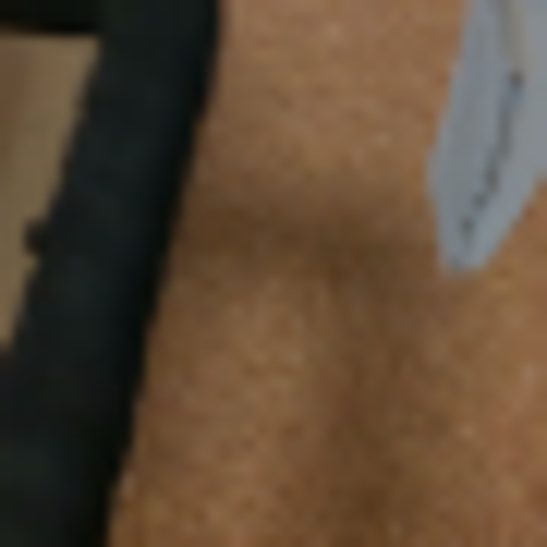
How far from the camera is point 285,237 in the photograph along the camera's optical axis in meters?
0.453

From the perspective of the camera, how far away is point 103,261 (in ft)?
0.888

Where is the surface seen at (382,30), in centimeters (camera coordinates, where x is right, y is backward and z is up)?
(4.2, -49.3, 9.4)

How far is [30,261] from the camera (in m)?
0.400

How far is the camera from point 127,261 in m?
0.273

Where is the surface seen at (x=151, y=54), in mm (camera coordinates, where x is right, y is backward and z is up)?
(-29, -299, 52)

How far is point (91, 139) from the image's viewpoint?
28.7 centimetres

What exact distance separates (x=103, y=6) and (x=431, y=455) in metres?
0.177

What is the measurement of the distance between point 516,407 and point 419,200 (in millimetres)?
84

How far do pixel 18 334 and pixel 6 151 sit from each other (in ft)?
0.434

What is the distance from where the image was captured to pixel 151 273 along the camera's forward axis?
0.277 meters

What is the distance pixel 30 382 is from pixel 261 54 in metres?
0.268

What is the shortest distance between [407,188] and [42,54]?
5.42 inches

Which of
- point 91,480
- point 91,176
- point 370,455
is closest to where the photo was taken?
point 91,480

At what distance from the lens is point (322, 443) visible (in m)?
0.413

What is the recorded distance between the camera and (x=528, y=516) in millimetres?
391

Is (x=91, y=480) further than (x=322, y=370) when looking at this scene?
No

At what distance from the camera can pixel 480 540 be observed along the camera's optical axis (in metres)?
0.390

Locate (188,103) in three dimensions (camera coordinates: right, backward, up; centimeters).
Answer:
(-2.0, -29.8, 4.0)

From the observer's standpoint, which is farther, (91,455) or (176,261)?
(176,261)

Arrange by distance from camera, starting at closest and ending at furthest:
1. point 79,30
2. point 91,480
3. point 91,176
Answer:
point 91,480 < point 91,176 < point 79,30

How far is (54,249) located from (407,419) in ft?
0.566

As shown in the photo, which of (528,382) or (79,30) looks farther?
(528,382)
